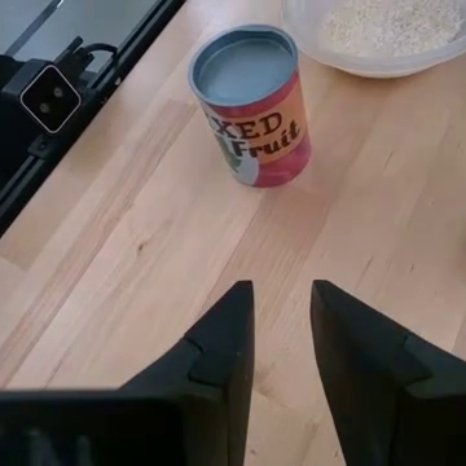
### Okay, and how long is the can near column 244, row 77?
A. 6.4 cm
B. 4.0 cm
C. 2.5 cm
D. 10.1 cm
D. 10.1 cm

